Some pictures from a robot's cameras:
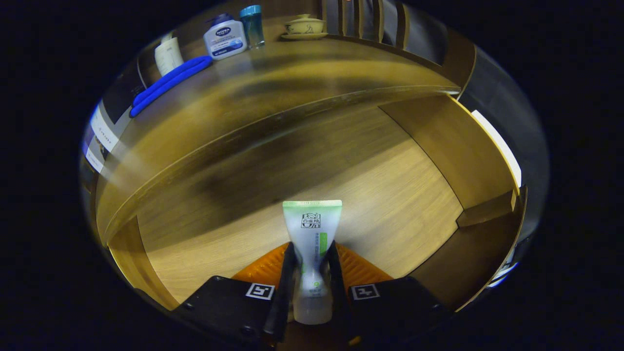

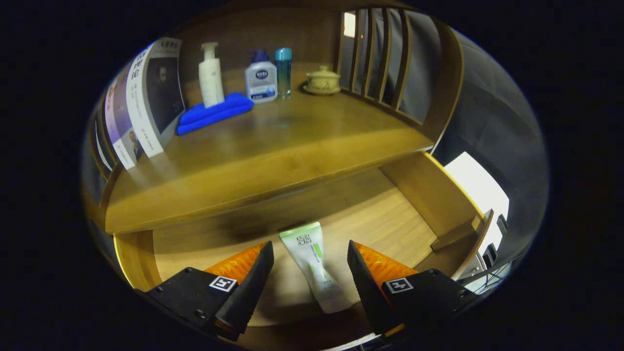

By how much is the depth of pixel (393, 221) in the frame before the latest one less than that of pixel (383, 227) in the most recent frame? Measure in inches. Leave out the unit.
2.7
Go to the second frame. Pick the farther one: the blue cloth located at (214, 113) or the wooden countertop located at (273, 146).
blue cloth
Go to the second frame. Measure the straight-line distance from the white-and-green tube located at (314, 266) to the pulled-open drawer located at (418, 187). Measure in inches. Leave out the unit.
8.2
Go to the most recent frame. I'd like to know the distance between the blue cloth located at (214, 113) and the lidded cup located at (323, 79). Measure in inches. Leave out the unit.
9.1
